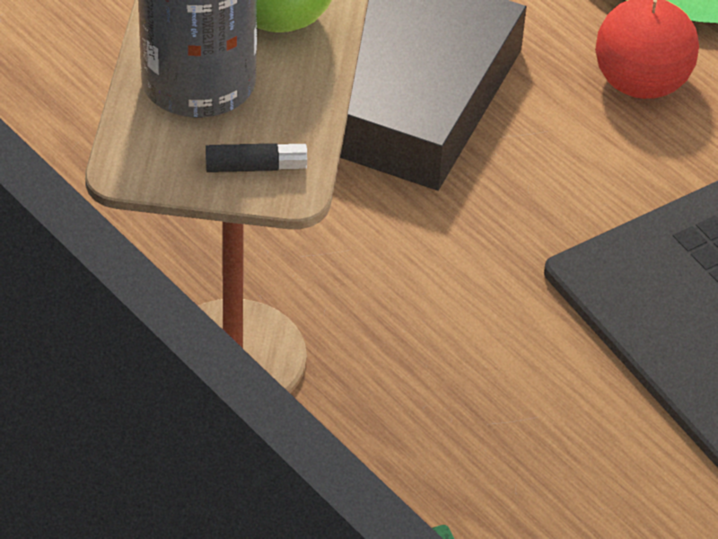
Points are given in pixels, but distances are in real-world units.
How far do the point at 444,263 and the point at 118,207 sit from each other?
1.154 ft

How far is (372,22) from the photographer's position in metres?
1.634

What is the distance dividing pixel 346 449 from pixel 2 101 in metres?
0.870

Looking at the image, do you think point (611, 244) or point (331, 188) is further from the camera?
point (611, 244)

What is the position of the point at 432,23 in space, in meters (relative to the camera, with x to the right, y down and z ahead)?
(0.050, -0.168, 1.636)

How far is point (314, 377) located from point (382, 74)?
9.35 inches

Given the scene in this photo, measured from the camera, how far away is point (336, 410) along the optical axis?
4.783ft

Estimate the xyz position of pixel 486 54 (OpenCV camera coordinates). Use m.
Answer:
(0.087, -0.145, 1.617)

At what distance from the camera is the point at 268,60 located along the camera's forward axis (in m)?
1.316

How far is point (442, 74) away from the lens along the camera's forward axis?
1.602 m

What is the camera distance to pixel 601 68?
163.9 centimetres

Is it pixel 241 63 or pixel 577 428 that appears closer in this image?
pixel 241 63

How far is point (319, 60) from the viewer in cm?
131.8

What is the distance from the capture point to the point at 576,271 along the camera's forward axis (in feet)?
5.011

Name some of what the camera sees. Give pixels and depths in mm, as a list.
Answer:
- plug (255, 157): 1249 mm

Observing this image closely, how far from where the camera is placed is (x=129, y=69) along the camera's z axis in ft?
4.287

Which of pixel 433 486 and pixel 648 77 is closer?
pixel 433 486

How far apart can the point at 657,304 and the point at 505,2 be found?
26.6 cm
